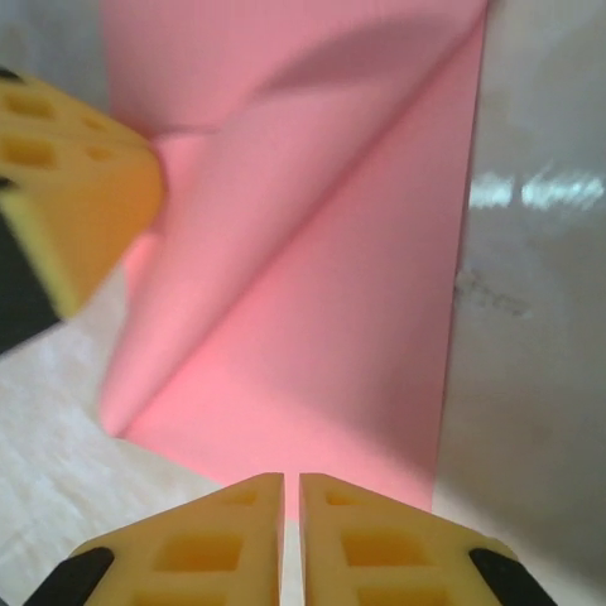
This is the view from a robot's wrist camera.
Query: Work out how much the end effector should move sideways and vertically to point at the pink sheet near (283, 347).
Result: 0.002 m left, 0.015 m up
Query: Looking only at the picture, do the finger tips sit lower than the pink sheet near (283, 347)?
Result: yes
